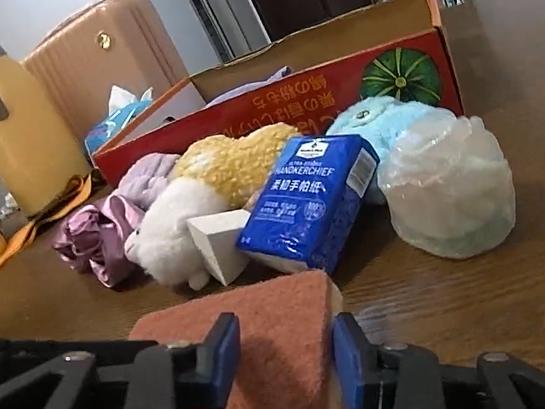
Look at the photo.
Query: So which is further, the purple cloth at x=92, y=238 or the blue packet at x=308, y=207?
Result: In this photo, of the purple cloth at x=92, y=238 and the blue packet at x=308, y=207, the more distant one is the purple cloth.
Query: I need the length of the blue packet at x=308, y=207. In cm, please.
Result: The length of the blue packet at x=308, y=207 is about 7.8 cm.
